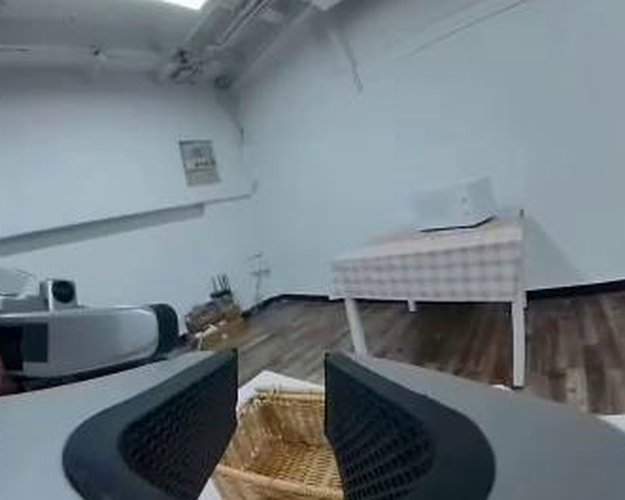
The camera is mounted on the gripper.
What's the camera depth reading for the box at pixel (284, 468)? Measure in m. Return JSON.
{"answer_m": 0.32}
Compute the depth of pixel (206, 187) in camera coordinates. Measure in m. Return JSON.
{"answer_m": 3.01}
Depth to pixel (299, 308), please. Measure in m. Return JSON.
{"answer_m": 3.22}
Pixel (136, 102) or pixel (467, 276): which one is nearer the camera? Return JSON.
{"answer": "pixel (467, 276)"}
What is the distance between the camera and pixel (110, 170)? Measure in m. Return JSON.
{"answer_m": 2.22}
Pick the farther one: pixel (93, 100) or pixel (227, 151). Return JSON.
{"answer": "pixel (227, 151)"}
